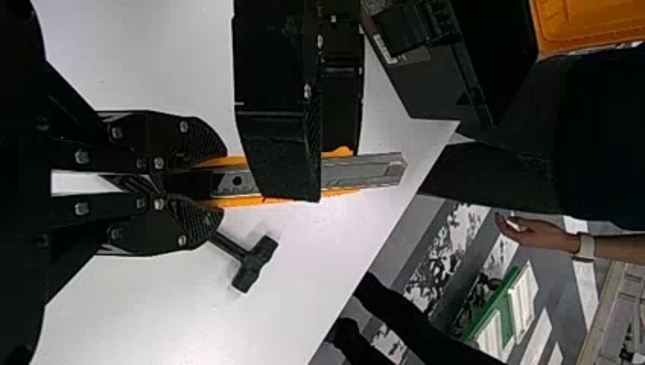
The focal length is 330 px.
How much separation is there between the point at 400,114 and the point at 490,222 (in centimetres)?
230.0

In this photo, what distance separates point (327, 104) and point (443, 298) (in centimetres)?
229.2

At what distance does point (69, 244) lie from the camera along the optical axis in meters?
0.124

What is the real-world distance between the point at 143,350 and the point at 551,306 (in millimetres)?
4649

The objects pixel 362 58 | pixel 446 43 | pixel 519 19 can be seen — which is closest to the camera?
pixel 362 58

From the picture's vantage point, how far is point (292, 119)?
106 millimetres

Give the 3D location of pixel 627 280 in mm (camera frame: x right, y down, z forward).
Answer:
(5013, 1667, 5488)

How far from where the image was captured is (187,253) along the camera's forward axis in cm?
35.8

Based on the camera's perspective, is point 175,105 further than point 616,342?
No

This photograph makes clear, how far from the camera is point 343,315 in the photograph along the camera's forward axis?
5.286ft

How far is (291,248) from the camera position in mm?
445

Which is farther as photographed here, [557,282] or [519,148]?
[557,282]

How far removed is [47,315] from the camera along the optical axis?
0.946 feet

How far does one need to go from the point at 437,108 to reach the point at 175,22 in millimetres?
362

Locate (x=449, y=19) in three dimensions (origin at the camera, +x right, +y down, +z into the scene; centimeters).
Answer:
(13.7, -18.3, 36.9)

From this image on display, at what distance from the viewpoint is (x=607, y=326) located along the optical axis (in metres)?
5.162

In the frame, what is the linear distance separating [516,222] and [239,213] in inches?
26.77

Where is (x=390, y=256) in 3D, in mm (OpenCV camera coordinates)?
(338, 407, 1788)

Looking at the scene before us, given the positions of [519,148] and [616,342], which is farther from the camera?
[616,342]

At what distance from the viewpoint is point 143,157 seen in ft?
0.491

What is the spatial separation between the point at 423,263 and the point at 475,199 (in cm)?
125.5

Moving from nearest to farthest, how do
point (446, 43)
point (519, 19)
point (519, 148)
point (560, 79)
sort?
point (446, 43) → point (519, 19) → point (560, 79) → point (519, 148)

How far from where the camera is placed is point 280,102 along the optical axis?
104 millimetres
